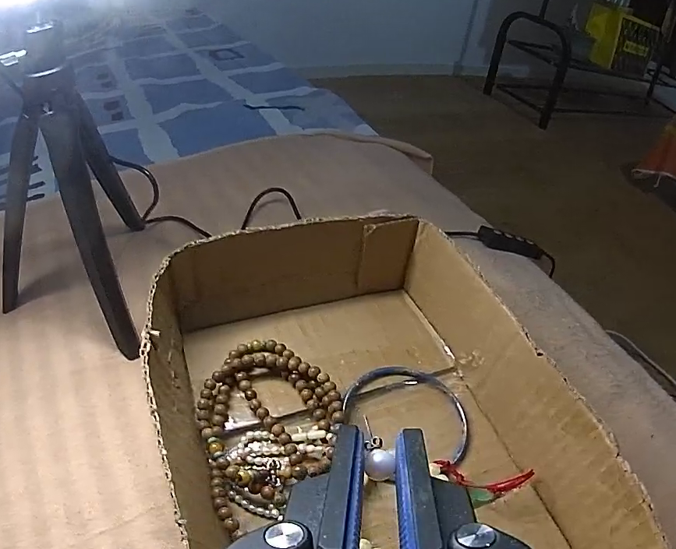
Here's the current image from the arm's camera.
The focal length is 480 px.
Say the depth of the spot at pixel <0, 535>. Answer in a sentence. The camera is separated from the spot at pixel <0, 535> by 177 millimeters.
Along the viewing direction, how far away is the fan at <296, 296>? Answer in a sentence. No fan in view, so I can't say.
Checking: how far is the black tripod from my camera right now? Answer in a sentence. The camera's distance to the black tripod comes out to 247 millimeters.
Is the camera more than 500 millimeters away from the cardboard box at <553, 374>? No
